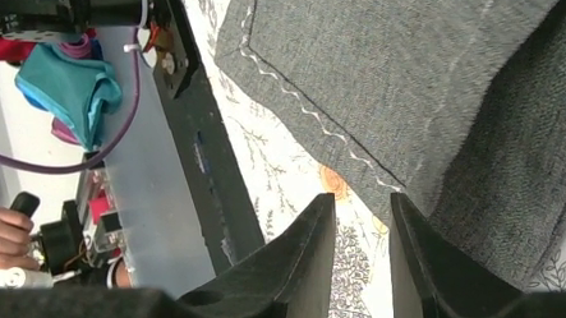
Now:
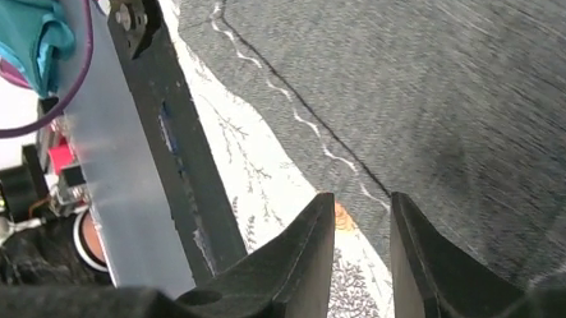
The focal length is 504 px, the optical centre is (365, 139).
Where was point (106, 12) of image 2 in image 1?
[152, 64]
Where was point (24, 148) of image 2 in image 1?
[65, 204]
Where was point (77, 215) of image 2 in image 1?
[110, 265]
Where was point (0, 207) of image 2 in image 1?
[40, 260]
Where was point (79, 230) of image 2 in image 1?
[112, 277]
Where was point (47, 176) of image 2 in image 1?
[85, 231]
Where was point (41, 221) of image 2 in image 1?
[76, 272]
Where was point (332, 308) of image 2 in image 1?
[334, 273]
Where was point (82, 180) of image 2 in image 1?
[118, 226]
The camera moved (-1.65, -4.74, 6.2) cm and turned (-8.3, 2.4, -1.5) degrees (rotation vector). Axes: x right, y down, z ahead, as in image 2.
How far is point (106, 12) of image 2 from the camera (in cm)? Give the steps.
Same point in image 1: (152, 64)
Lens distortion: small
Without the rotation = (152, 64) rotated by (8.3, -2.4, 1.5) degrees = (122, -21)
Disparity in y = -21 - 12 = -33 px
Pixels from centre = -21 - 139 = -160 px
Depth = (focal length * move down - pixels from centre * move ahead) / disparity = (504 * (-4.74) - (-160) * 6.2) / (-33) = (-2388.96 - (-992)) / (-33) = -1396.96 / (-33) = 42.3 cm
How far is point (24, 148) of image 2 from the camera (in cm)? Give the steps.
Same point in image 1: (65, 204)
Lens distortion: small
Without the rotation = (65, 204) rotated by (8.3, -2.4, 1.5) degrees = (37, 123)
Disparity in y = 123 - 148 = -25 px
Pixels from centre = 123 - 139 = -16 px
Depth = (focal length * move down - pixels from centre * move ahead) / disparity = (504 * (-4.74) - (-16) * 6.2) / (-25) = (-2388.96 - (-99.2)) / (-25) = -2289.76 / (-25) = 91.6 cm
